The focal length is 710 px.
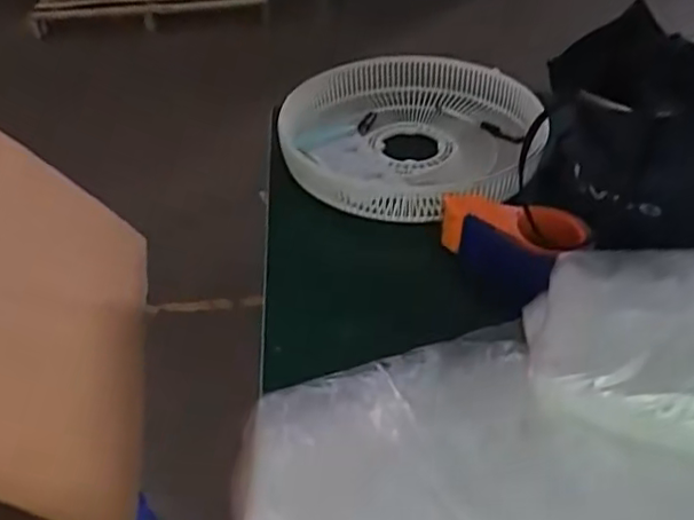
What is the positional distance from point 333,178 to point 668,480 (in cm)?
49.6

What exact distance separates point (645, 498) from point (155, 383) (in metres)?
1.641

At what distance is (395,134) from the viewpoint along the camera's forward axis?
1.024 meters

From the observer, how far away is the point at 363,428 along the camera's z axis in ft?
2.021

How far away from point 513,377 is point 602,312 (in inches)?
3.80

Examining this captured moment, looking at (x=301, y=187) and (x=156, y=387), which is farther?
(x=156, y=387)

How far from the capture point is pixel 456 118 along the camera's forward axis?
1.048 metres

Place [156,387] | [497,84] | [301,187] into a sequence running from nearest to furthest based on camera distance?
[301,187], [497,84], [156,387]

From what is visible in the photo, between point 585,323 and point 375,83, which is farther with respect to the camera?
point 375,83

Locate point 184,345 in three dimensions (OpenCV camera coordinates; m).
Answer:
(-0.443, 0.233, 1.934)

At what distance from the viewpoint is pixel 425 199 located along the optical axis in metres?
0.839

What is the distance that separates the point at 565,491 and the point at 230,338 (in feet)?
4.661

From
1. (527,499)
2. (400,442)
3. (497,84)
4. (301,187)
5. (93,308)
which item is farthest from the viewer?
(497,84)

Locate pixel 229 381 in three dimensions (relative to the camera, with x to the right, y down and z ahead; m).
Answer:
(-0.325, 0.338, 1.960)

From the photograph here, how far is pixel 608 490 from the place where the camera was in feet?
1.777

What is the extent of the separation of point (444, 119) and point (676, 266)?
484mm

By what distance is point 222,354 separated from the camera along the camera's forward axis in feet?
6.303

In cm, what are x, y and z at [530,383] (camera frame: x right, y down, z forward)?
(15.8, 10.6, 60.7)

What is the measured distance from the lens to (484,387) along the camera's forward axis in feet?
2.073

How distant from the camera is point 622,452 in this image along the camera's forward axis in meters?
0.568

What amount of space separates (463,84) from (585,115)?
0.339m

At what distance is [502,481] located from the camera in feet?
1.817

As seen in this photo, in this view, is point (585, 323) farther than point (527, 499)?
Yes
